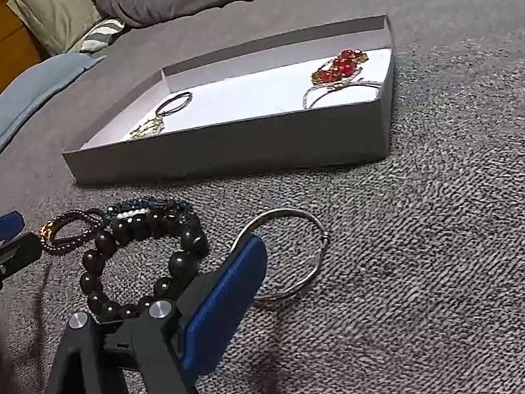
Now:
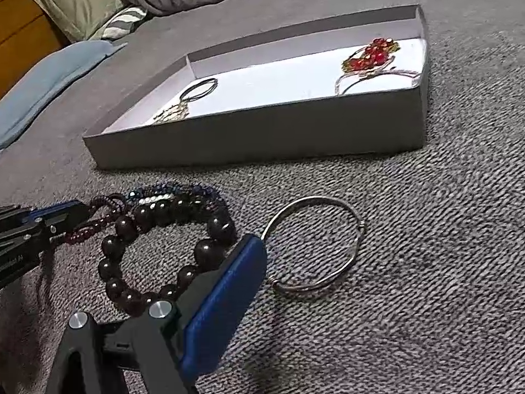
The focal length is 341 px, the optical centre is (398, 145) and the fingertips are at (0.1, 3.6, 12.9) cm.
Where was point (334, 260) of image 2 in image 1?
[299, 270]
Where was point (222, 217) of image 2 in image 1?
[194, 230]
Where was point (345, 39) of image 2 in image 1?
[316, 51]
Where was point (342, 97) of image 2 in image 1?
[308, 111]
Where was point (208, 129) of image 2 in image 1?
[182, 144]
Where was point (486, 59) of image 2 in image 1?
[453, 67]
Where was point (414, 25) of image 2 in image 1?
[382, 35]
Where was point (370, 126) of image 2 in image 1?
[333, 139]
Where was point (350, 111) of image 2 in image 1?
[316, 124]
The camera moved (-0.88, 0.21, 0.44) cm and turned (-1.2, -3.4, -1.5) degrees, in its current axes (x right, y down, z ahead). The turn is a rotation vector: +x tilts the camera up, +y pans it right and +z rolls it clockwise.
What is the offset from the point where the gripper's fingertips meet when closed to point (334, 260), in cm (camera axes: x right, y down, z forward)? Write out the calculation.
Match in image 1: (299, 270)
Lens distortion: too large to triangulate
Depth ≈ 13.2 cm
Right of the camera ≈ -2.7 cm
Down from the camera ≈ 4.7 cm
From the fingertips = (right, down, depth) - fingertips = (-2.7, 4.7, 13.2) - (0.1, 3.6, 12.9) = (-2.8, 1.1, 0.3) cm
Between the fingers? maybe
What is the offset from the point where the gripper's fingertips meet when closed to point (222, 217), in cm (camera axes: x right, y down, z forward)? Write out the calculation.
Match in image 1: (194, 230)
Lens distortion: too large to triangulate
Depth ≈ 13.9 cm
Right of the camera ≈ -8.1 cm
Down from the camera ≈ 3.3 cm
From the fingertips = (right, down, depth) - fingertips = (-8.1, 3.3, 13.9) - (0.1, 3.6, 12.9) = (-8.2, -0.3, 1.0) cm
Between the fingers? no
